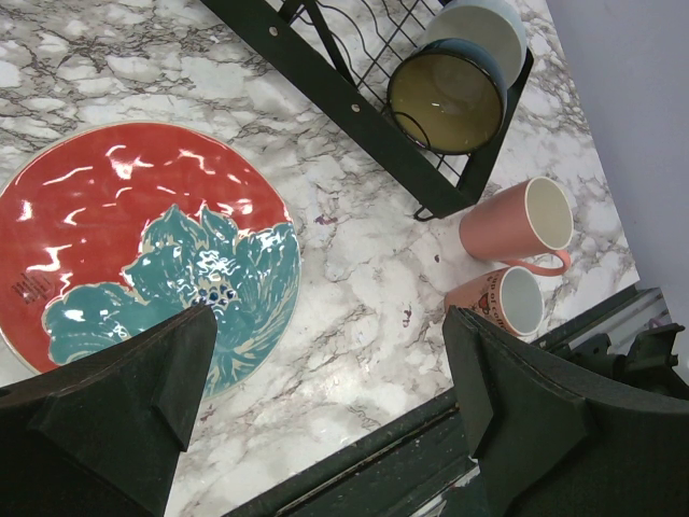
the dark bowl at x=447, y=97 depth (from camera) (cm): 45.7
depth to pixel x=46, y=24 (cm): 32.3
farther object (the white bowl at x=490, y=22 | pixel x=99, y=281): white bowl at x=490, y=22
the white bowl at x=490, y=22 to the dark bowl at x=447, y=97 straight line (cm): 8.5
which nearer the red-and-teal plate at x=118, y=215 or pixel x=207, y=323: pixel x=207, y=323
